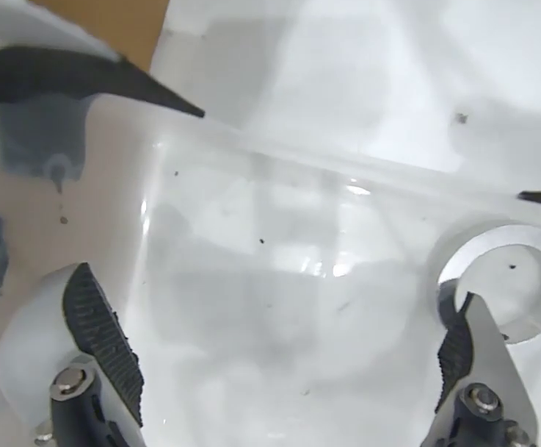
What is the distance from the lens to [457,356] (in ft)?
0.313

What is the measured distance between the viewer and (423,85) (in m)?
0.130

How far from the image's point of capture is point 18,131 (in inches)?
3.65

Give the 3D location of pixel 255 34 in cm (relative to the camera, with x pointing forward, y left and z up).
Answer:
(13.8, 0.6, 6.8)

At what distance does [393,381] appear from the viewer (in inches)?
5.53

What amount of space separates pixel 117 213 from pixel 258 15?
0.090 meters

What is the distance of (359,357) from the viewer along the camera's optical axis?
142mm

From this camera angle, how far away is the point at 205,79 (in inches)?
5.60

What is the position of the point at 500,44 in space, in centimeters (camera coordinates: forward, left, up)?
(12.5, -7.9, 6.1)

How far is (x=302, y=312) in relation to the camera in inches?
5.68

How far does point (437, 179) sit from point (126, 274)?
13.2cm

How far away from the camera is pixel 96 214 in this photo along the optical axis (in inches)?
5.08

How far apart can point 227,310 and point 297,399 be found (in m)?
0.051

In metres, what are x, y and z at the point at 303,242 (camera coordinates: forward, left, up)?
(0.142, -0.013, -0.008)

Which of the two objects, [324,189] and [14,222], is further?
[324,189]

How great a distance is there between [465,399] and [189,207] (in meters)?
0.117

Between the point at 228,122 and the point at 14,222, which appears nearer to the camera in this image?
the point at 14,222

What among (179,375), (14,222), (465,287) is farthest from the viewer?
(179,375)

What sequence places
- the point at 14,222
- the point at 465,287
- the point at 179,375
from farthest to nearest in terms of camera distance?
the point at 179,375 → the point at 465,287 → the point at 14,222

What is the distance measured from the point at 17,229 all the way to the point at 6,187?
0.50 inches

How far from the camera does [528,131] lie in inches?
4.95

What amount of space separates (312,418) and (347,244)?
81mm

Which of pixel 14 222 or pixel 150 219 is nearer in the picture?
pixel 14 222
